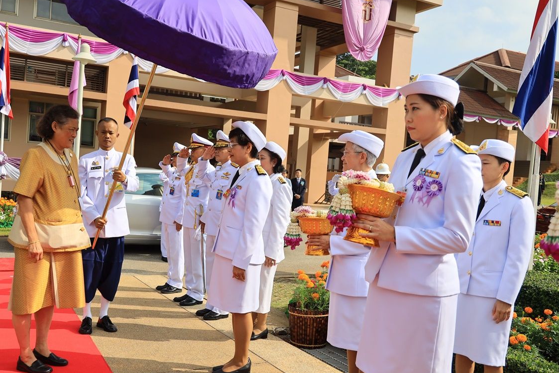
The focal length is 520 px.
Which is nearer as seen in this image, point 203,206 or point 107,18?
point 107,18

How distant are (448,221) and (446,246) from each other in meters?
0.12

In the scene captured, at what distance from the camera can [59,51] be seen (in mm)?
15900

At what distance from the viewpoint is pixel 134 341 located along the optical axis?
494 cm

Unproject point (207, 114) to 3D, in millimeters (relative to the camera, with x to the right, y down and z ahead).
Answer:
(-2653, -2643, 19084)

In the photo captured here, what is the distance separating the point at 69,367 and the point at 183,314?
2037 millimetres

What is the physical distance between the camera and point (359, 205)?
2704 millimetres

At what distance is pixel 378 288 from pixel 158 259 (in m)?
7.51

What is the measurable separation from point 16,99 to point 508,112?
23.1m

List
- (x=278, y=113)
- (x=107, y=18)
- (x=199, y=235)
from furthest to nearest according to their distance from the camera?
(x=278, y=113)
(x=199, y=235)
(x=107, y=18)

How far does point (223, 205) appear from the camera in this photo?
4746 millimetres

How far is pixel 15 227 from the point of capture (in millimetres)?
3978

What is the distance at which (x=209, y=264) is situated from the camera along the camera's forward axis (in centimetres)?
671

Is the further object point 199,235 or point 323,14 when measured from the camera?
point 323,14

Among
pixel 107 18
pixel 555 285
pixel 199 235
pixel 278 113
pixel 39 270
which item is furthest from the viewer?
pixel 278 113

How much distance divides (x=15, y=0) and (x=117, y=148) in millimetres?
6479

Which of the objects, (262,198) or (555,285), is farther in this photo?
(555,285)

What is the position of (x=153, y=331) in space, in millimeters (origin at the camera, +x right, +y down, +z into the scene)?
(-1307, 1495, 5337)

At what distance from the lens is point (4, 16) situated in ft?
56.1

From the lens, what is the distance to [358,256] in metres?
4.30

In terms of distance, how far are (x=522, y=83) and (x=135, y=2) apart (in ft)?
18.2

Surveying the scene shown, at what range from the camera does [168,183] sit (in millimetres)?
8110

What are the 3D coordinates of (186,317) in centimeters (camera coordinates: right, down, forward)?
(-108, 152, 599)
